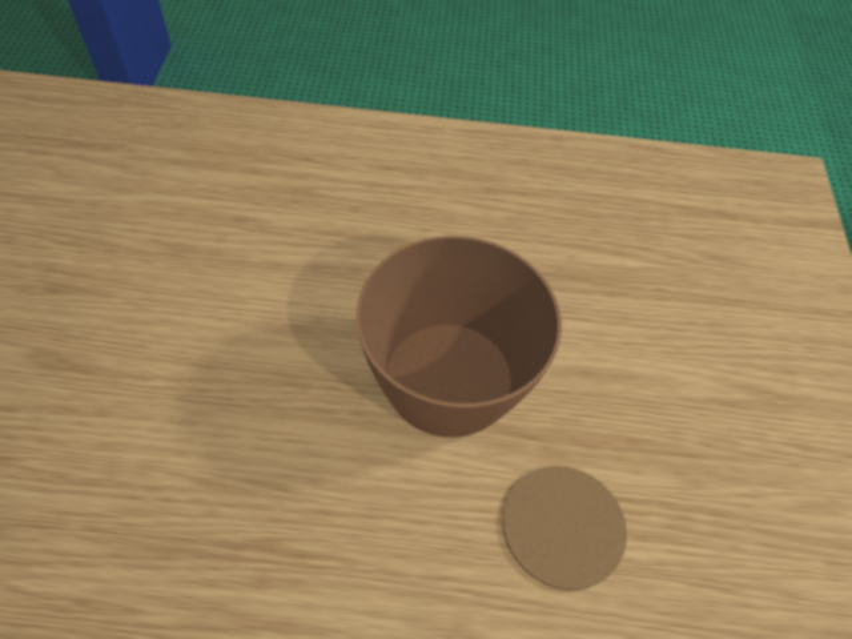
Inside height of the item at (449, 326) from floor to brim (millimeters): 90
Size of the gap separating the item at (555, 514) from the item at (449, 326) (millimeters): 45
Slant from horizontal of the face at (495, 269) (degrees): 80
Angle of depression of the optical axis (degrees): 56
